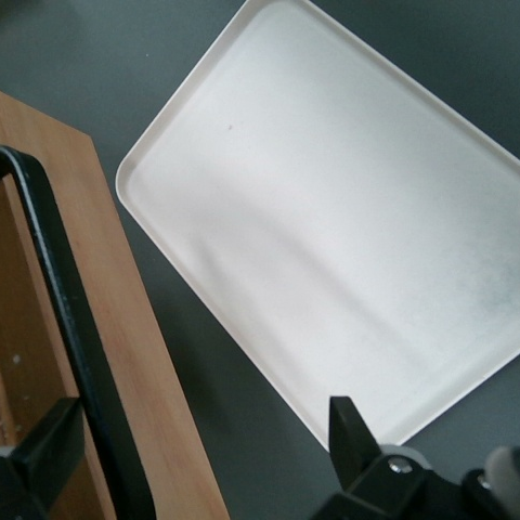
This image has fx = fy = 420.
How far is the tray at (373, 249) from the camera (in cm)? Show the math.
Physical size ~ 37.9 cm
Opposite edges: (165, 105), (502, 366)
Apparent size = sqrt((502 - 165)**2 + (366 - 105)**2) = 426 px
Distance from the camera = focal length * physical size / apparent size = 420 * 37.9 / 426 = 37.4 cm
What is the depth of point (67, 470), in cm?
12.7
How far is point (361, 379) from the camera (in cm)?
35.2
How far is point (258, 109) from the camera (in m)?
0.396
